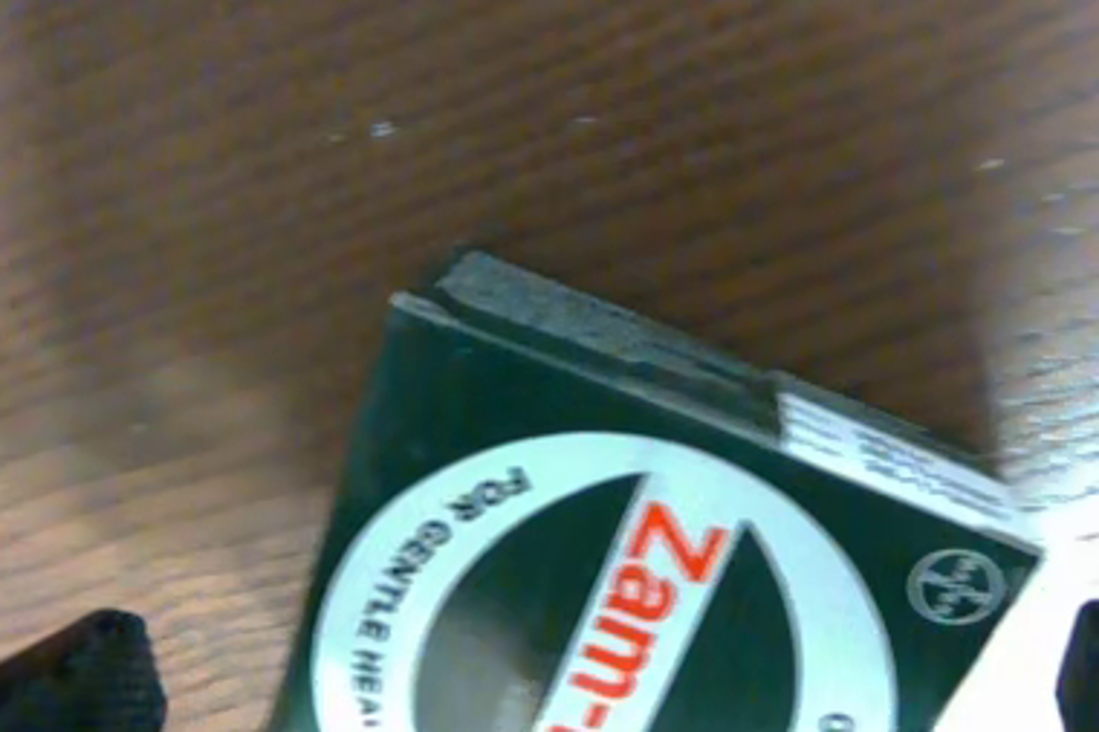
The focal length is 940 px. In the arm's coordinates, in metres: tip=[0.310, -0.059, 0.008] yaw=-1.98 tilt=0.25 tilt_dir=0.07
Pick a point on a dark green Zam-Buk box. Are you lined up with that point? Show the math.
Dark green Zam-Buk box: pixel (672, 571)
Where the gripper would land: (576, 654)
Gap right in the image ≈ 0.010 m
Gap up in the image ≈ 0.013 m
Image right, in the arm's axes = (cos(yaw), sin(yaw)) = (cos(-1.98), sin(-1.98)) = (-0.398, -0.917)
Image up, in the arm's axes = (-sin(yaw), cos(yaw)) = (0.917, -0.398)
Move = gap right × image right + gap up × image up = 0.010 × (-0.398, -0.917) + 0.013 × (0.917, -0.398) = (0.008, -0.014) m
New position = tip + move = (0.310, -0.059) + (0.008, -0.014) = (0.318, -0.073) m
Length of the move = √(0.008² + (-0.014)²) = 0.016 m
Lined up (within 0.02 m)? 0.016 < 0.02, so yes
